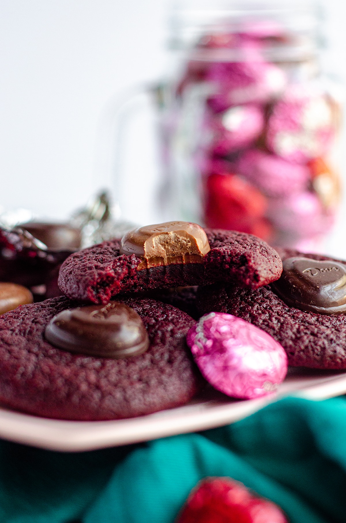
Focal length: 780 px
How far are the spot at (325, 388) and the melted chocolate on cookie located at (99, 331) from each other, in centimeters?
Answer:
6.9 centimeters
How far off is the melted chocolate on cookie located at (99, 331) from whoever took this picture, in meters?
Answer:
0.231 meters
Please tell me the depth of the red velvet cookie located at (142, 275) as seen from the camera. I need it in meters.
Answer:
0.258 meters
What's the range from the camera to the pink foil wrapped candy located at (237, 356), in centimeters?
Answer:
23.0 centimeters
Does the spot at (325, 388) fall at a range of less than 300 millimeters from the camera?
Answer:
Yes
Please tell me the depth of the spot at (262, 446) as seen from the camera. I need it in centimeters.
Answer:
21.9 centimeters
